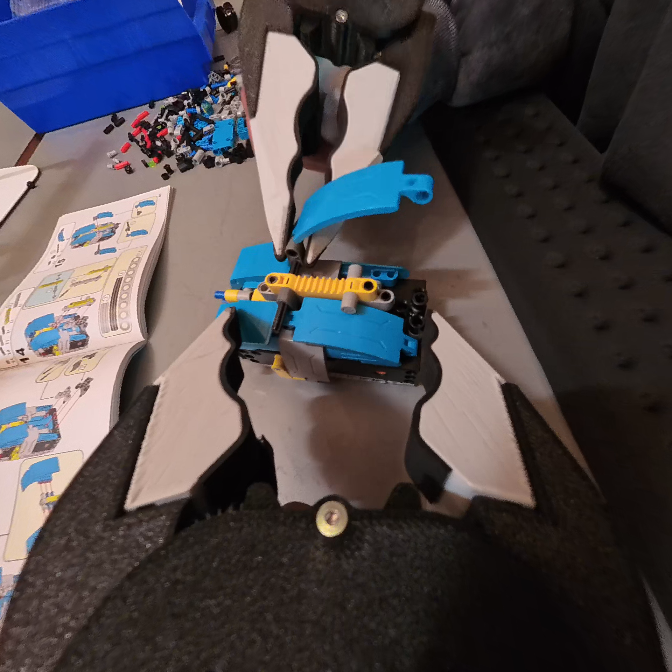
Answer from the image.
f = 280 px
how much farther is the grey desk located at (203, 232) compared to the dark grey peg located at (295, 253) Roughly 12 cm
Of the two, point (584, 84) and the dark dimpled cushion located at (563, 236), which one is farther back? Point (584, 84)
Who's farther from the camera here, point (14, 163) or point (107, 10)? Point (14, 163)
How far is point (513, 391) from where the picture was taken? Roughly 9 cm
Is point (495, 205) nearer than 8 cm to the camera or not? No
